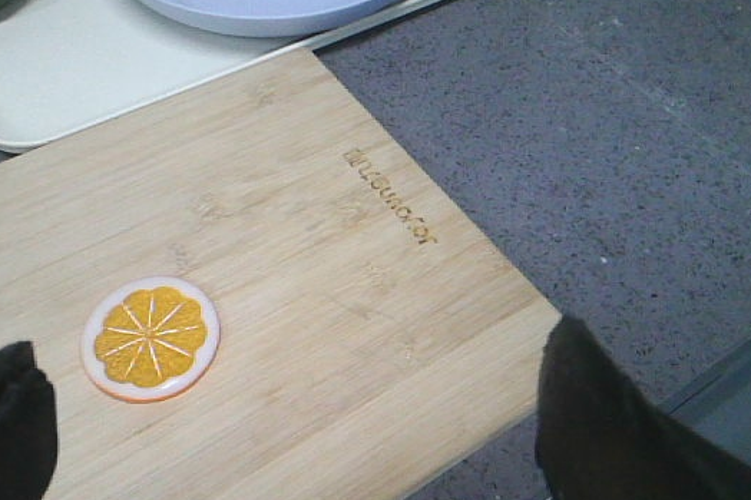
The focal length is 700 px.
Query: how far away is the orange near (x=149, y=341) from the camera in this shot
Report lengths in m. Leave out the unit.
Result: 0.297
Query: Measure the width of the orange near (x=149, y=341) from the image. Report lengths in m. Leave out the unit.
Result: 0.058
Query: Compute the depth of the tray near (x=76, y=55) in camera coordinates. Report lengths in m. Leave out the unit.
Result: 0.431
